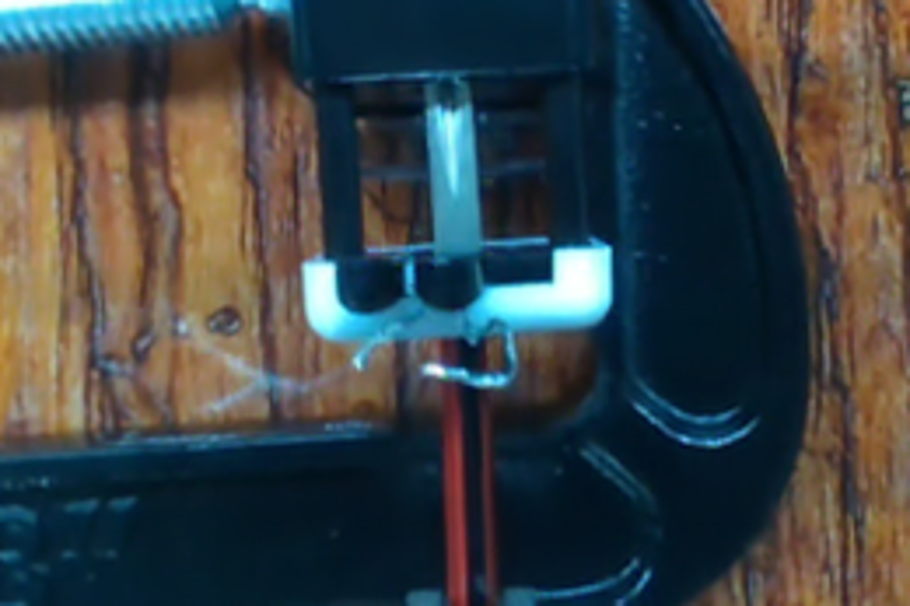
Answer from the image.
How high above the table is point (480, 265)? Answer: 8.6 cm.
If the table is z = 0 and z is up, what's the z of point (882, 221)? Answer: 0.0 cm.
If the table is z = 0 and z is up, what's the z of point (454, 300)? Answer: 9.0 cm.
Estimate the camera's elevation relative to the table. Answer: 30.7 cm.
